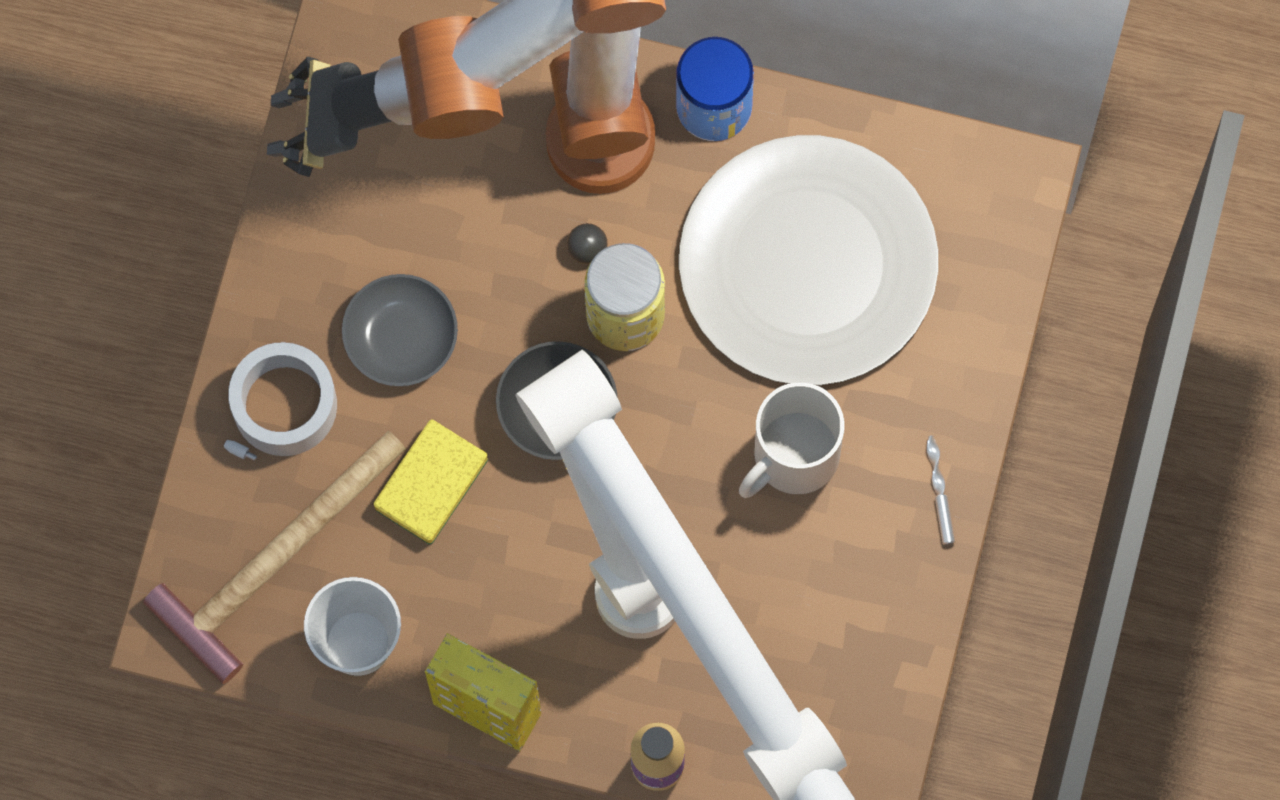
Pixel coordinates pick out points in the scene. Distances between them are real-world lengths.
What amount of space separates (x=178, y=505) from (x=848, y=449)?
0.645 metres

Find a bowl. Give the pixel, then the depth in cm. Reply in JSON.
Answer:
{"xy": [399, 329], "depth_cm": 487.8}

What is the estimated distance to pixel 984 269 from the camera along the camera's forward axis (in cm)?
489.3

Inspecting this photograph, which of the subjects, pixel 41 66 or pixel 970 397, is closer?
pixel 970 397

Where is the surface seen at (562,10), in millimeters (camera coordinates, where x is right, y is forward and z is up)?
(-68, 4421, 341)

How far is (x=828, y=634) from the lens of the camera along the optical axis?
4.808 m

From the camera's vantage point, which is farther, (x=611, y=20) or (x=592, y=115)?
(x=592, y=115)

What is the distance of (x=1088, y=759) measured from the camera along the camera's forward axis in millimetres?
4595

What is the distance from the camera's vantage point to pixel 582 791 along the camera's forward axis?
15.723 ft

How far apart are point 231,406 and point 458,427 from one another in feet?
0.722

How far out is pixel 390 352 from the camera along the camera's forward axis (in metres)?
4.873

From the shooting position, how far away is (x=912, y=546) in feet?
15.839

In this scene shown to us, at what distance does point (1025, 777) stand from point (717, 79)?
98.2cm

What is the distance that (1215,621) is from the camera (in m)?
5.451

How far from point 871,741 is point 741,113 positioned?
0.617 metres

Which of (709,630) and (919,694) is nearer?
(709,630)

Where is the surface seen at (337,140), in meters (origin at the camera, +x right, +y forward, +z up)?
(-0.275, 4.599, 0.236)

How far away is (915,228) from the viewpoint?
16.039 feet
